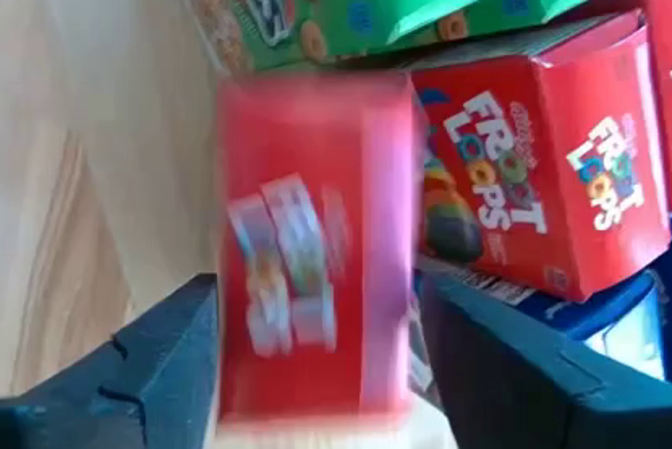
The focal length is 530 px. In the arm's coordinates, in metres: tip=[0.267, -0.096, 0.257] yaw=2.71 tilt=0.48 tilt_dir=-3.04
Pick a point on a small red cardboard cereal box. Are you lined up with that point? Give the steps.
Small red cardboard cereal box: at (314, 245)
Spot straight below the gripper: (328, 293)
Error right in the picture ≈ -0.007 m
Error up in the picture ≈ 0.012 m
Picture right, in the arm's axes = (cos(yaw), sin(yaw)) = (cos(2.71), sin(2.71)) = (-0.908, 0.418)
Picture up, in the arm's axes = (-sin(yaw), cos(yaw)) = (-0.418, -0.908)
Move = error right × picture right + error up × picture up = -0.007 × (-0.908, 0.418) + 0.012 × (-0.418, -0.908) = (0.001, -0.014) m
Goal = tip + move = (0.267, -0.096) + (0.001, -0.014) = (0.268, -0.110) m
Distance to move = √(0.001² + (-0.014)²) = 0.014 m
Lined up (within 0.02 m)? 0.014 < 0.02, so yes
